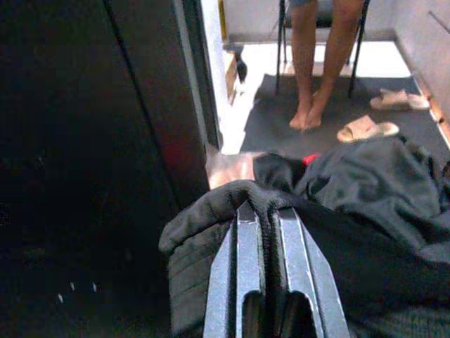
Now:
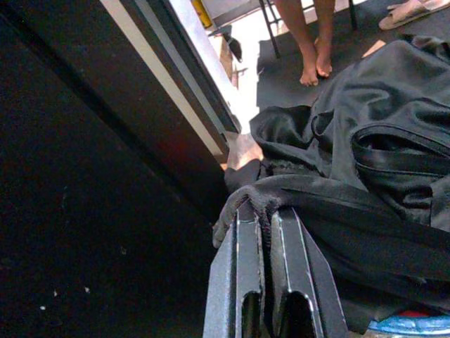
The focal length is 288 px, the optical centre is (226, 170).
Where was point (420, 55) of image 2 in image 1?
[410, 158]
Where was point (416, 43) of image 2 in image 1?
[409, 146]
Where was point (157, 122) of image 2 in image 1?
[178, 133]
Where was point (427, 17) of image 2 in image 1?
[409, 112]
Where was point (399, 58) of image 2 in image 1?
[393, 154]
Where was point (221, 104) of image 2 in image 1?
[213, 117]
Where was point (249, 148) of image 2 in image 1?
[224, 168]
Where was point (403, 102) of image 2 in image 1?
[387, 193]
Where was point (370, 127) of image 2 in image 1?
[356, 205]
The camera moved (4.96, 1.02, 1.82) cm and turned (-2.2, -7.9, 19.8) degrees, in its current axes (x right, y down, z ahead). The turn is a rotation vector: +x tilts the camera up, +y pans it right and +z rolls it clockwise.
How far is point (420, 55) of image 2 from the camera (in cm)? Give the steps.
Same point in image 1: (410, 158)
Lens distortion: small
With the camera's turn undone = (410, 158) rotated by (2.2, 7.9, -19.8) degrees = (453, 69)
Disparity in x = 453 - 420 = 33 px
Pixels from centre = 453 - 226 = 227 px
Depth = (focal length * move right - pixels from centre * move ahead) / disparity = (288 * 4.96 - 227 * 1.82) / 33 = (1428.48 - 413.14) / 33 = 1015.34 / 33 = 30.8 cm
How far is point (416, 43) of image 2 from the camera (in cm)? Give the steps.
Same point in image 1: (409, 146)
Lens distortion: small
With the camera's turn undone = (409, 146) rotated by (2.2, 7.9, -19.8) degrees = (448, 57)
Disparity in x = 448 - 416 = 32 px
Pixels from centre = 448 - 226 = 222 px
Depth = (focal length * move right - pixels from centre * move ahead) / disparity = (288 * 4.96 - 222 * 1.82) / 32 = (1428.48 - 404.04) / 32 = 1024.44 / 32 = 32.0 cm
